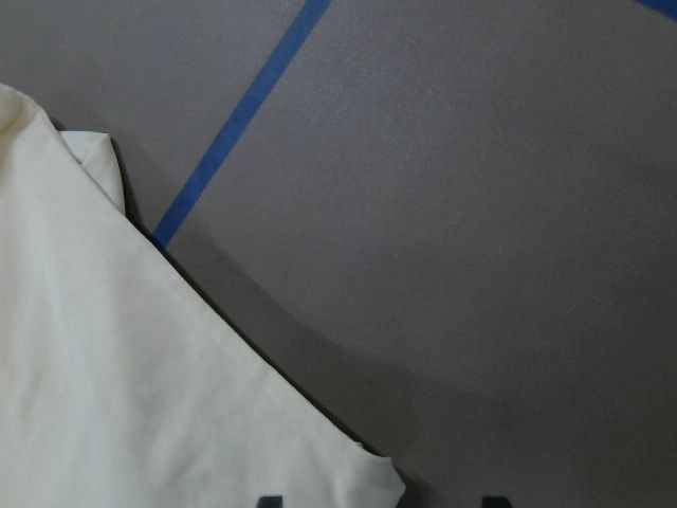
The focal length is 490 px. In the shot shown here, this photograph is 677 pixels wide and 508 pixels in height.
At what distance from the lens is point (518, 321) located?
16.8 cm

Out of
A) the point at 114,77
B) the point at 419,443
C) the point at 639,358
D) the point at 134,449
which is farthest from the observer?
the point at 114,77

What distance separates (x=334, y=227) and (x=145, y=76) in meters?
0.12

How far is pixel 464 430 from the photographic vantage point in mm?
171

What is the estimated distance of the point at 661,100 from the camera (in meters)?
0.16

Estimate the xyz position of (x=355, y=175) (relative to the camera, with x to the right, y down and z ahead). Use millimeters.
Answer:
(6, -30, 193)

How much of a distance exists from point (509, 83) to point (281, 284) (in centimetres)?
11.5

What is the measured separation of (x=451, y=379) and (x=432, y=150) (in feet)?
0.28

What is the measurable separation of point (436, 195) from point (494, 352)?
6.0 cm

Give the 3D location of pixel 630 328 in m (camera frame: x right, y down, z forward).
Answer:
(0.093, 0.024, 0.156)

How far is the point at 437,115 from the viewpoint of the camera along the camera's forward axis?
18.4cm

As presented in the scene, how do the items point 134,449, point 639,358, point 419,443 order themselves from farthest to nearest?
point 134,449
point 419,443
point 639,358

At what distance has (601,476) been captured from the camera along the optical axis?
15.6 cm

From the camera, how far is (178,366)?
0.20m

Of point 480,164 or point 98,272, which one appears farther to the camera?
point 98,272

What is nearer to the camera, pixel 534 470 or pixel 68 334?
pixel 534 470

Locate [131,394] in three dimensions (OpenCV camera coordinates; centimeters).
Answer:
(-8.6, 5.9, 20.3)

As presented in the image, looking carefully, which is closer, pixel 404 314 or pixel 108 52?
pixel 404 314

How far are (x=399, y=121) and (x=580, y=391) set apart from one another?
0.376ft

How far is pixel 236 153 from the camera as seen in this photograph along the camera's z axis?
0.698ft

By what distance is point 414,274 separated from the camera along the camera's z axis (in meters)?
0.18

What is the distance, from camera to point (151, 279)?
0.688 ft

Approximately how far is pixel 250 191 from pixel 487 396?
124 millimetres
